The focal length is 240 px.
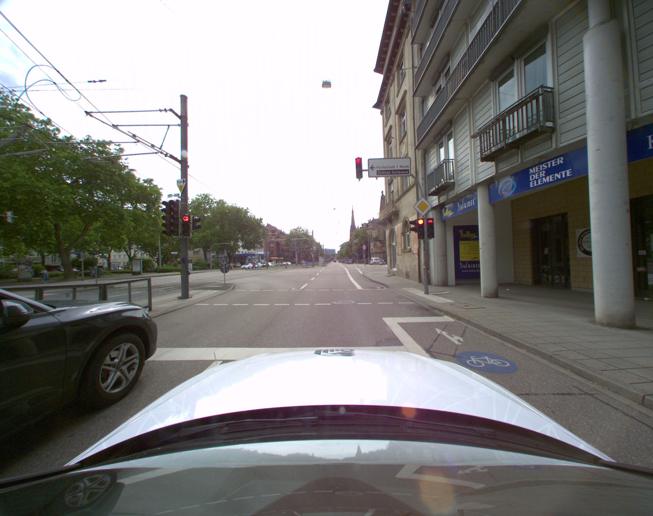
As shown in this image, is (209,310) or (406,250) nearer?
(209,310)

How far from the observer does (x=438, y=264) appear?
1210cm

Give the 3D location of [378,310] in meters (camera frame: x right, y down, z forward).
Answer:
(1.37, 1.53, 7.07)

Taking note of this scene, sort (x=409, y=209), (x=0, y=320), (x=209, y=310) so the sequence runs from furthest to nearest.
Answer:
(x=409, y=209), (x=209, y=310), (x=0, y=320)

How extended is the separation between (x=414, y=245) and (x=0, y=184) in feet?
118

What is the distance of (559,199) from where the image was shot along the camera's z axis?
961cm

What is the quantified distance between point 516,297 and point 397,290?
178 inches

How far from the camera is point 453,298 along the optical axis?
335 inches

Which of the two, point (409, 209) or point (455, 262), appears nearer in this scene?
point (455, 262)

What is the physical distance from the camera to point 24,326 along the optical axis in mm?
1829

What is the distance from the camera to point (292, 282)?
16751mm

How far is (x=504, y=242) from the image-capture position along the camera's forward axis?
39.8 ft

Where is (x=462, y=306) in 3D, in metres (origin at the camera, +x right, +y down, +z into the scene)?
(3.72, 1.39, 6.89)

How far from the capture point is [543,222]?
12120mm

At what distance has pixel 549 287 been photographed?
32.9ft

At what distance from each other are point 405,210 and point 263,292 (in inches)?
407

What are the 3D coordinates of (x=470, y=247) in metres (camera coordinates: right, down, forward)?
(6.99, -0.45, 12.22)

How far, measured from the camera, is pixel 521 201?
37.8 feet

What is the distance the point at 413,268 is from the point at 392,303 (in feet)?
23.9

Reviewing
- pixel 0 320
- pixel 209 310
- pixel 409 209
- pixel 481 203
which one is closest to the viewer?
pixel 0 320

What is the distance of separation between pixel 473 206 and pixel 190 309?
10449mm

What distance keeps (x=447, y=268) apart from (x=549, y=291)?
156 inches
